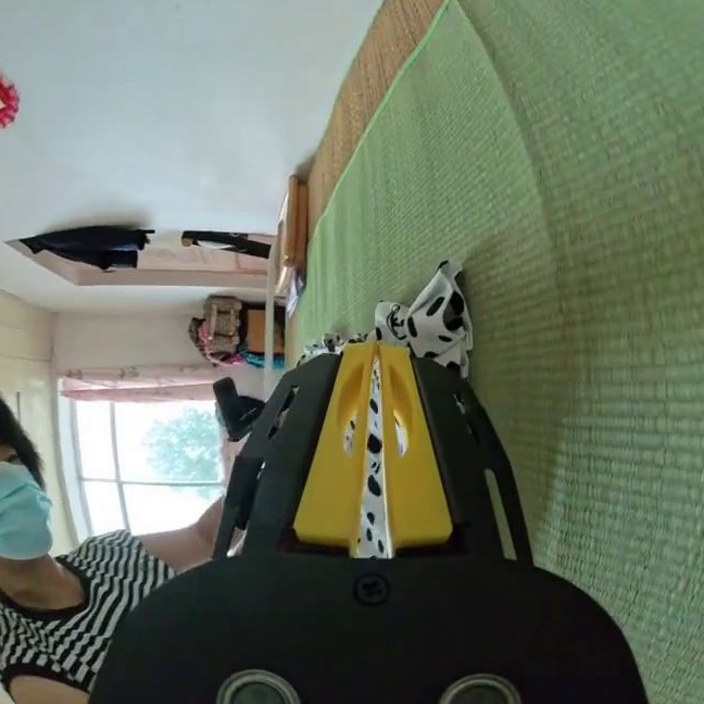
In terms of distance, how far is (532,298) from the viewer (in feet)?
0.606

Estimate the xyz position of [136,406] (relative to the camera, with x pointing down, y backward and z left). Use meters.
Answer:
(0.668, -3.250, 2.719)

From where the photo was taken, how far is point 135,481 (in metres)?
3.191

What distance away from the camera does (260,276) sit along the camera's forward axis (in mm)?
2558

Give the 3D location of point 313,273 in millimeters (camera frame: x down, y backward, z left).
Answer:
(-242, -916, 120)

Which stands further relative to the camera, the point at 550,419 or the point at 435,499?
the point at 550,419

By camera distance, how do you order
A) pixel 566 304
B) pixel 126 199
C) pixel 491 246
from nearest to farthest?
pixel 566 304 → pixel 491 246 → pixel 126 199

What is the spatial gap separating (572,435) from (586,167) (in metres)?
0.166

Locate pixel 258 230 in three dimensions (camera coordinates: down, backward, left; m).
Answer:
(-0.649, -1.525, 0.509)

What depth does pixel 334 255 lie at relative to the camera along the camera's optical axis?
693 millimetres

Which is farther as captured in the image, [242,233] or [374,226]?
[242,233]

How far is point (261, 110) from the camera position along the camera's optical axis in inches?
28.43

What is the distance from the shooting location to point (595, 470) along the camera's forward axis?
0.133m

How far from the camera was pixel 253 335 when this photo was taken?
9.611 ft

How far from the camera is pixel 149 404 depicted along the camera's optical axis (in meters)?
3.302

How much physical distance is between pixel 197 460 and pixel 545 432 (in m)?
4.137

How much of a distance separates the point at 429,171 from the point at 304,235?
0.791 metres

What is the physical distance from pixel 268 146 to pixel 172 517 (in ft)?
14.137

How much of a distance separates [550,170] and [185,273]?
2.746 m

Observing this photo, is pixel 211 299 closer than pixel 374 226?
No

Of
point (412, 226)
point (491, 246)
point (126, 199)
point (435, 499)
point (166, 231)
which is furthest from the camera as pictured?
point (166, 231)

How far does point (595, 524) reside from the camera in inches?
4.95

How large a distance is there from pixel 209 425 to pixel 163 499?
123.6cm
